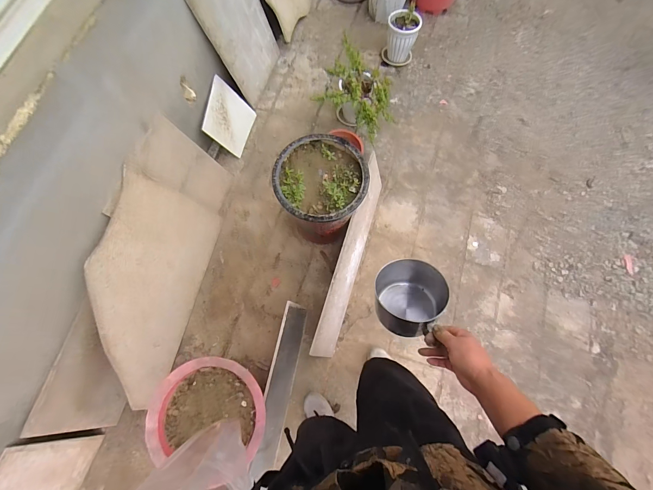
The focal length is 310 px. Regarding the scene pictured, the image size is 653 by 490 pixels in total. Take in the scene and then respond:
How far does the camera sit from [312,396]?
120.8 cm

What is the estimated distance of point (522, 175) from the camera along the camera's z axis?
59.30 inches

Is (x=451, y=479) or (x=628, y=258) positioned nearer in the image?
(x=451, y=479)

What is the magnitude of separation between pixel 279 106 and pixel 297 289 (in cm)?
98.4

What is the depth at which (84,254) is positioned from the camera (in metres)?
1.005

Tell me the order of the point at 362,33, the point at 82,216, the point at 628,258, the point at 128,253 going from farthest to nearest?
the point at 362,33 > the point at 628,258 > the point at 128,253 > the point at 82,216

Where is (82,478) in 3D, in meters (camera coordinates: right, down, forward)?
(-0.860, 0.824, 1.107)

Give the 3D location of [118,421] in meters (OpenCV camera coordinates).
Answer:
(-0.781, 0.663, 1.178)

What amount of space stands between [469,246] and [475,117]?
69.7 cm

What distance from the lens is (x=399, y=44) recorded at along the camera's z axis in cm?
164.7

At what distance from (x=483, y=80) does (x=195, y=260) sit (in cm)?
175.9

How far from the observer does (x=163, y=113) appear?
1197mm

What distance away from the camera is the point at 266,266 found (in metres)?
1.389

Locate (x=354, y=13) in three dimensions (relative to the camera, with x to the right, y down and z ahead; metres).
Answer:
(0.167, -1.382, 1.879)

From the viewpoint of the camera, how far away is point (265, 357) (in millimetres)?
1283

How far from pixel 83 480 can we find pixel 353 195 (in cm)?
137.7

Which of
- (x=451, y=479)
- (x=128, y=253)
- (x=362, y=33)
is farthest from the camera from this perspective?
(x=362, y=33)

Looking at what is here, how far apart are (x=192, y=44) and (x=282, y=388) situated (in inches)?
54.91

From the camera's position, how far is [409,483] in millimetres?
244

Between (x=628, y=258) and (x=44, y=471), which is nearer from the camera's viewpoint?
(x=44, y=471)

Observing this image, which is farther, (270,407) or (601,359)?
(601,359)

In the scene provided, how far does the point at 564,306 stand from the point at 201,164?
5.615ft

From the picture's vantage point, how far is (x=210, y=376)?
99.9 centimetres
